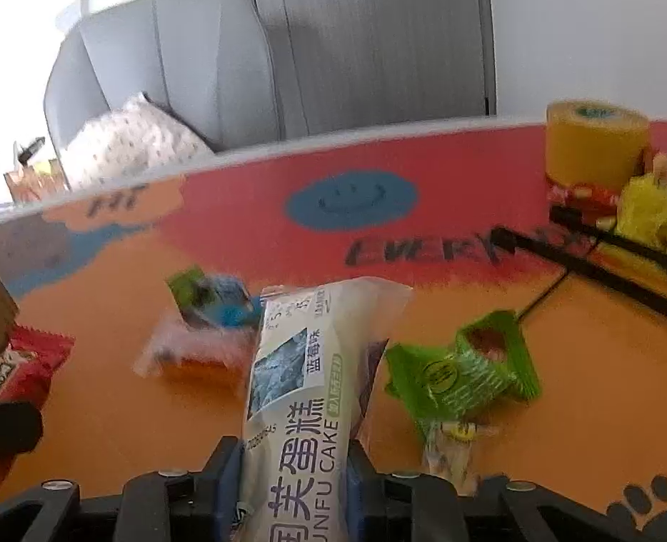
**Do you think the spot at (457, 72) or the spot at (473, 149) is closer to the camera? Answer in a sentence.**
The spot at (473, 149) is closer.

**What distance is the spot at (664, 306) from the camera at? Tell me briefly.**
230 mm.

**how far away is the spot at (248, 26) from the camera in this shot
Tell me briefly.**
Somewhere near 878 mm.

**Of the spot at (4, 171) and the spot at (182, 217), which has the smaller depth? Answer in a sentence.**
That would be the spot at (182, 217).

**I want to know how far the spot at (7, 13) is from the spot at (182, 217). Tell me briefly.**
Around 1852 mm.

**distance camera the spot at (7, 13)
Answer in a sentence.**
The spot at (7, 13) sits about 1565 mm away.

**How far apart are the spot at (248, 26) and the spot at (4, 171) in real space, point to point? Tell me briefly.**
~1279 mm

